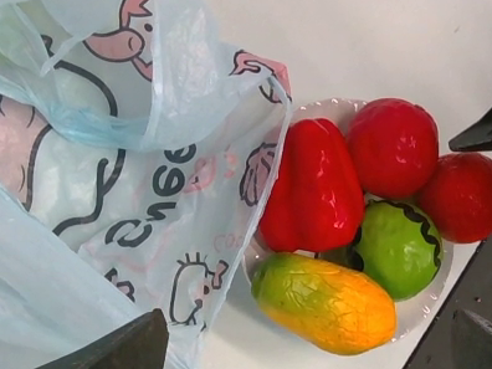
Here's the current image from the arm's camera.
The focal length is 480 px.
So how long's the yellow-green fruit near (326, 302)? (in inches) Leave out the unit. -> 4.3
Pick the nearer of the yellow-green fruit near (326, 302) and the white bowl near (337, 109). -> yellow-green fruit
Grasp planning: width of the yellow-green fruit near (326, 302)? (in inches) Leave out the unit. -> 2.3
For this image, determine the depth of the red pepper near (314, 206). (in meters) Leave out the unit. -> 0.328
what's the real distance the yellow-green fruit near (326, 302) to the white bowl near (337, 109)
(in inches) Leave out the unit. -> 6.6
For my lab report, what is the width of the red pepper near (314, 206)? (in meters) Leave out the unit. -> 0.066
